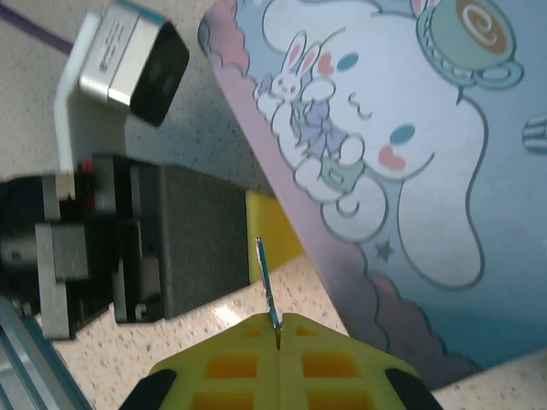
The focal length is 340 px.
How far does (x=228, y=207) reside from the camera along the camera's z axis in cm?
12.4

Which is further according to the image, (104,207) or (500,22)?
(104,207)

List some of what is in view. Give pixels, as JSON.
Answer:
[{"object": "thin dark metal key", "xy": [266, 286]}]

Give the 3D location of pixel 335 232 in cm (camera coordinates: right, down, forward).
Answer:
(2.0, 0.9, 10.8)

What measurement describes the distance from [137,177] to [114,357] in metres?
0.172

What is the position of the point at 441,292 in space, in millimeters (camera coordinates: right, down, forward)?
(46, 24, 91)

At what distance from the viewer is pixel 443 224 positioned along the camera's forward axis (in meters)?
0.094

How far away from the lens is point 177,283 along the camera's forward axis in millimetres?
124

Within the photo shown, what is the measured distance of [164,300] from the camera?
126 mm

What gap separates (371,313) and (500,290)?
0.034 metres

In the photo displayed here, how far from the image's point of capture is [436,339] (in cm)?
9.0

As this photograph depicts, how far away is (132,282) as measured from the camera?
5.07 inches

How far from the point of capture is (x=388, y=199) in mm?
102

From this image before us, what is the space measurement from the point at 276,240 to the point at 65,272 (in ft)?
0.239

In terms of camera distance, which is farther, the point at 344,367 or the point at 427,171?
the point at 427,171

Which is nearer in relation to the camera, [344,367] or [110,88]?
[344,367]

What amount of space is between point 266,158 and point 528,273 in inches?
3.39

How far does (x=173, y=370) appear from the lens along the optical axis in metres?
0.063
